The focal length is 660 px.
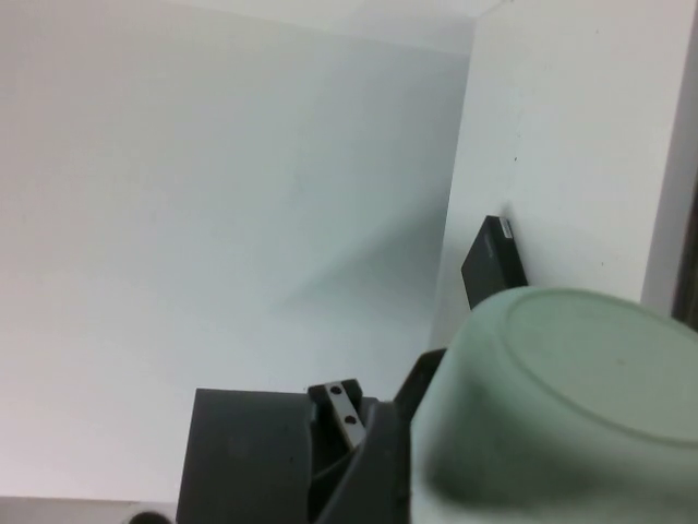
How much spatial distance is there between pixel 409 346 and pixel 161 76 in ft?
2.33

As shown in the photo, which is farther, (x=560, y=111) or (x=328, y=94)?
(x=328, y=94)

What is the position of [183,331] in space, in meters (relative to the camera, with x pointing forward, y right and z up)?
(1.281, -0.304, -0.119)

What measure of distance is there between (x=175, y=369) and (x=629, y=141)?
0.93 metres

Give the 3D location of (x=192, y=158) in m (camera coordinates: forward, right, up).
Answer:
(1.202, -0.269, 0.203)

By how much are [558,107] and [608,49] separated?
0.367ft

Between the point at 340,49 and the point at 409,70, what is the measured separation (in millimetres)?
135

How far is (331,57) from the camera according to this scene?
3.943ft

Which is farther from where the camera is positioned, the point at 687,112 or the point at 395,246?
the point at 395,246

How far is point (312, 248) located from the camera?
128.7 cm

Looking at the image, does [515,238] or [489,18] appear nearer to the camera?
[515,238]

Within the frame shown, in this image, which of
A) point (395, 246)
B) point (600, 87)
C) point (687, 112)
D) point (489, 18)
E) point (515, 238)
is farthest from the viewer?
point (395, 246)

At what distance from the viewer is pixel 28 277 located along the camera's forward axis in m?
1.20

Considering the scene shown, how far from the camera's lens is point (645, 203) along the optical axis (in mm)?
649

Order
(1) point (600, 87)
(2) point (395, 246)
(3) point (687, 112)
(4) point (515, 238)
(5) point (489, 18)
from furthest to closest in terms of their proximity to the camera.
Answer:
(2) point (395, 246) → (5) point (489, 18) → (4) point (515, 238) → (1) point (600, 87) → (3) point (687, 112)

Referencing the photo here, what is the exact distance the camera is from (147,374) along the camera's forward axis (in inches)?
50.80

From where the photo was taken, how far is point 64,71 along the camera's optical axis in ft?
3.69

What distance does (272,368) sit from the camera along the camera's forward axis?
1334mm

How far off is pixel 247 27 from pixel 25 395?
0.80 m

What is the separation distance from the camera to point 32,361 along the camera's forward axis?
4.086 feet

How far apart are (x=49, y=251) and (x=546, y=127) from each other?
2.867 feet

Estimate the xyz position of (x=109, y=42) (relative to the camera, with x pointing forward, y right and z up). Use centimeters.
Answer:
(112.6, -39.1, 38.7)

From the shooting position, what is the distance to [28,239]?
3.894 ft
